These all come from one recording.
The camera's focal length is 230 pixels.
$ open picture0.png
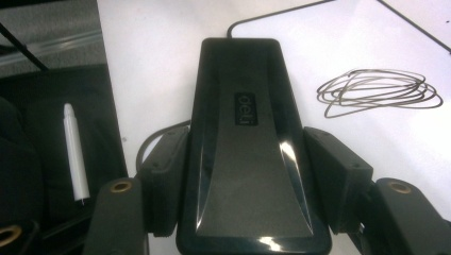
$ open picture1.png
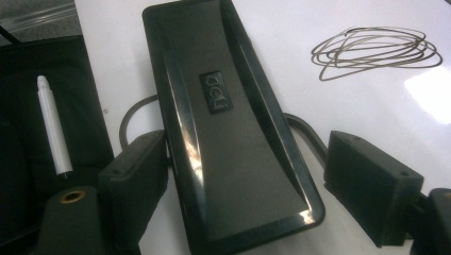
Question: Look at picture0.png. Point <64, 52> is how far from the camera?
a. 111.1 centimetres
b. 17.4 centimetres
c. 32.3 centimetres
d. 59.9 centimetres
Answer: a. 111.1 centimetres

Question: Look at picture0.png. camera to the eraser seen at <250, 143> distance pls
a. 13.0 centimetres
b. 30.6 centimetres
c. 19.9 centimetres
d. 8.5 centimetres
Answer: d. 8.5 centimetres

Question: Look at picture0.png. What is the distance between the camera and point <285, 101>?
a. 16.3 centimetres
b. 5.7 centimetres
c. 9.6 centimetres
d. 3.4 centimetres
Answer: c. 9.6 centimetres

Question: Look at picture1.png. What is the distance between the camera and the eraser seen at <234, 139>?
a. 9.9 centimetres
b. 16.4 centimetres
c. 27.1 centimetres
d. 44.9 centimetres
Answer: a. 9.9 centimetres

